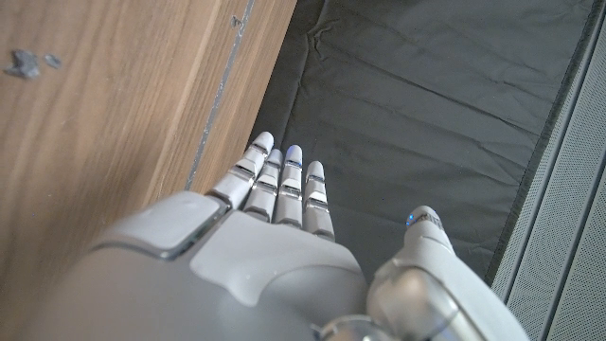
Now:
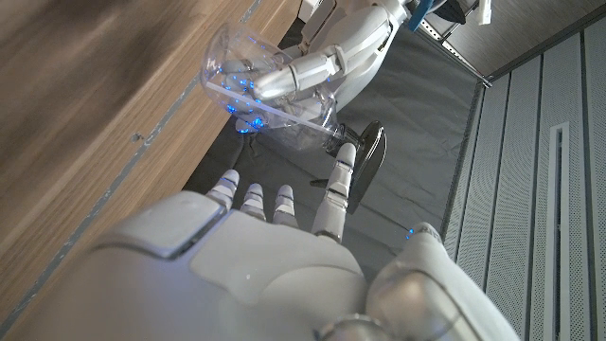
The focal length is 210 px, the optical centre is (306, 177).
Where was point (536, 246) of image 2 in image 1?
out of view
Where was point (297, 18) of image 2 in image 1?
out of view
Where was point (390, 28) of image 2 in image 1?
out of view
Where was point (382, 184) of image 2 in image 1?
[470, 68]
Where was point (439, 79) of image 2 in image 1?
out of view
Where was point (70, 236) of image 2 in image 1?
[207, 122]
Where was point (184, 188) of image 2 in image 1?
[262, 102]
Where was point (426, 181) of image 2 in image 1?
[534, 55]
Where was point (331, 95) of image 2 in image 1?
out of view
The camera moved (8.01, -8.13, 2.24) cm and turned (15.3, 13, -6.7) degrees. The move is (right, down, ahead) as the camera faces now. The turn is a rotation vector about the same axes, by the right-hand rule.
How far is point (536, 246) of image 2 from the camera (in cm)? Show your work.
Same point in image 1: out of view, so can't triangulate
Depth by eye ≈ 102.1 cm
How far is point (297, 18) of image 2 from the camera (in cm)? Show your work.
Same point in image 1: out of view, so can't triangulate
Depth by eye ≈ 77.6 cm
